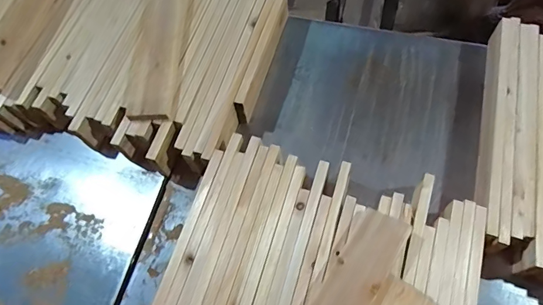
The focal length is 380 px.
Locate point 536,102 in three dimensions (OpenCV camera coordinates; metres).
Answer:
(0.513, -0.097, 0.698)

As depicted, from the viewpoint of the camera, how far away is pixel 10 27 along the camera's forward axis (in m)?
0.828

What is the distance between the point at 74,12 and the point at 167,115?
0.383 metres

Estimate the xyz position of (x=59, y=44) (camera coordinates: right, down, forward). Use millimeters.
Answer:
(-441, -226, 866)

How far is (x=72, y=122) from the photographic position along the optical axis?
2.536ft

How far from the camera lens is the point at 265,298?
1.955 ft

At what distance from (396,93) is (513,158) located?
27.8 cm

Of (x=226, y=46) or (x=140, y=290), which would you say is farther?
(x=226, y=46)

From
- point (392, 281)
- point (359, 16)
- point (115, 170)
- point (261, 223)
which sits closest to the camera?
point (392, 281)

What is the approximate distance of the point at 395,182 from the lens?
2.424 feet

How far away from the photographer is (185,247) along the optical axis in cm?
64.4

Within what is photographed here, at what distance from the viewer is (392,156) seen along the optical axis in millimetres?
765

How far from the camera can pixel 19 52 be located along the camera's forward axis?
2.768 feet

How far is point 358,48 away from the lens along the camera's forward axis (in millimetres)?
896

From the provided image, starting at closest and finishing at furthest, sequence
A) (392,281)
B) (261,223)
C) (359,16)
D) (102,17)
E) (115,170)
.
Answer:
(392,281)
(261,223)
(115,170)
(102,17)
(359,16)

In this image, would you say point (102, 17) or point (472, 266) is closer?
point (472, 266)

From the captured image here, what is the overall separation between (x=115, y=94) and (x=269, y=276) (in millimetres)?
470

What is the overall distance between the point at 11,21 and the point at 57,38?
0.262 ft

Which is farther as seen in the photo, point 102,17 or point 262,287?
point 102,17

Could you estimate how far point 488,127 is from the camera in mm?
704

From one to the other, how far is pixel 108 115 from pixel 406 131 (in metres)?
0.595

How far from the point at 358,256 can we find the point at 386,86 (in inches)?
16.74

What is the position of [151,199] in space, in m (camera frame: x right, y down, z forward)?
(-0.228, 0.091, 0.767)
